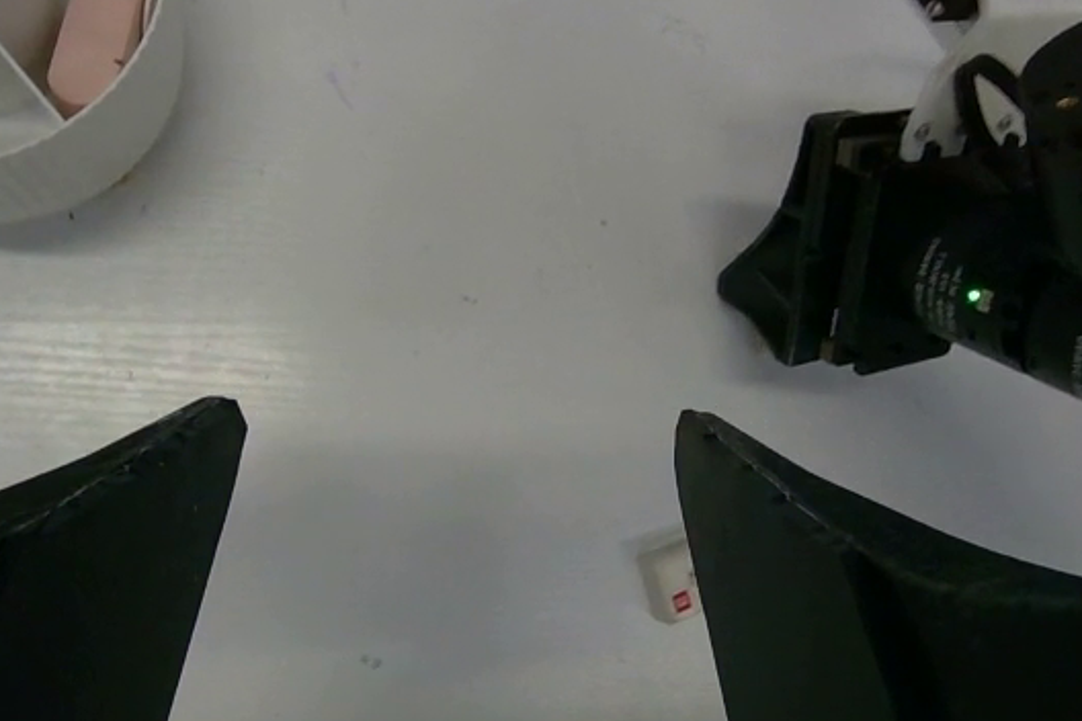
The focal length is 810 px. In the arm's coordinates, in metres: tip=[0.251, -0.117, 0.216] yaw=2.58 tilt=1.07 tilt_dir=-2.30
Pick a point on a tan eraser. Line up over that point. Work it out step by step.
Tan eraser: pixel (101, 33)
Going straight down, the gripper lands at: (334, 447)
Offset right in the picture ≈ -0.093 m
Offset up in the picture ≈ 0.138 m
Picture right, in the arm's axes = (cos(yaw), sin(yaw)) = (cos(2.58), sin(2.58)) = (-0.846, 0.533)
Picture up, in the arm's axes = (-sin(yaw), cos(yaw)) = (-0.533, -0.846)
Move = offset right · picture right + offset up · picture up = -0.093 · (-0.846, 0.533) + 0.138 · (-0.533, -0.846) = (0.005, -0.166) m
Goal = tip + move = (0.251, -0.117) + (0.005, -0.166) = (0.256, -0.283) m
Distance to move = √(0.005² + (-0.166)²) = 0.166 m
Lined up before the move (within 0.02 m)? 0.166 ≥ 0.02, so no
